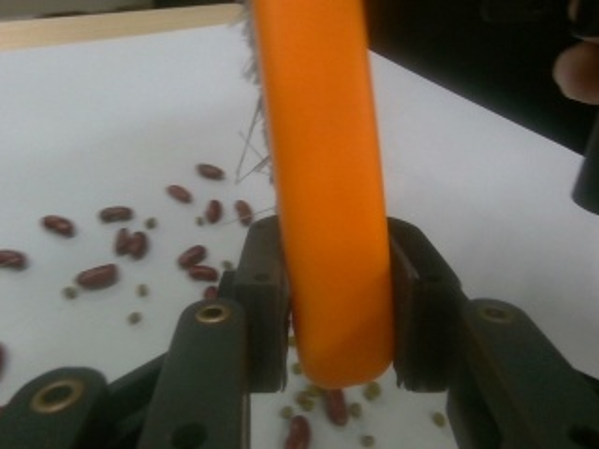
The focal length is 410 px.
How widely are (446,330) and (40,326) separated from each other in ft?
0.500

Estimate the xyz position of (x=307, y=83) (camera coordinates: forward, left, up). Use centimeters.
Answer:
(7.4, -0.2, 2.6)

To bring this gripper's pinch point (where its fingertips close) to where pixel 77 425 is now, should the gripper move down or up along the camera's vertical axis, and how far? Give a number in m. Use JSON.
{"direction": "down", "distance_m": 0.019}

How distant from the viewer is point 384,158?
308 mm

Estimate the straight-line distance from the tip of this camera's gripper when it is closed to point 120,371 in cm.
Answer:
9.8

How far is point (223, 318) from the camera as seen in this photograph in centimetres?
6.8

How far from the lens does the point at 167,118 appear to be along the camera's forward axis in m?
0.280

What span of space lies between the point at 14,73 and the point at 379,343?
1.034ft

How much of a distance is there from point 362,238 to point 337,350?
2.4 cm

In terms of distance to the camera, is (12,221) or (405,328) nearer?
(405,328)

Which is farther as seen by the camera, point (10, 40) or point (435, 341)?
point (10, 40)

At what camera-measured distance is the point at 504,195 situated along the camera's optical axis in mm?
311

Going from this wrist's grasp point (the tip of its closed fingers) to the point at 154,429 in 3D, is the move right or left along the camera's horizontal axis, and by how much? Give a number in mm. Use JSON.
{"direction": "left", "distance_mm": 25}

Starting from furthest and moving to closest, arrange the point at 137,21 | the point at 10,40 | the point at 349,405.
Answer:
the point at 137,21
the point at 10,40
the point at 349,405

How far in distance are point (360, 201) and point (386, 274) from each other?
16 millimetres

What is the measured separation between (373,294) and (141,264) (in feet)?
0.453

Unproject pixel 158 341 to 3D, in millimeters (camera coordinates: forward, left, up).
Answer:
(163, 57, -47)

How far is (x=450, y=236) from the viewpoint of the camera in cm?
25.8

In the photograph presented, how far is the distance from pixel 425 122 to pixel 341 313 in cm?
32.9

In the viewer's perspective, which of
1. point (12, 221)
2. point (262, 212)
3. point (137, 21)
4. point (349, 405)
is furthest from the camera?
point (137, 21)

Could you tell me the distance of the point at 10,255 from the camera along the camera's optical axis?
0.561 ft

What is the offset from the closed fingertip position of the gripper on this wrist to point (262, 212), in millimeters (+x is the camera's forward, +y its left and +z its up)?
(120, 29, 13)

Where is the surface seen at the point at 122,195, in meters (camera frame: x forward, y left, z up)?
(0.216, 0.096, 0.016)

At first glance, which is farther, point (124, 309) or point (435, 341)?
point (124, 309)

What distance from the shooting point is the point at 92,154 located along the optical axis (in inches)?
9.23

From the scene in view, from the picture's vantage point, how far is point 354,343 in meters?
0.083

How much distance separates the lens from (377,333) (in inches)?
3.28
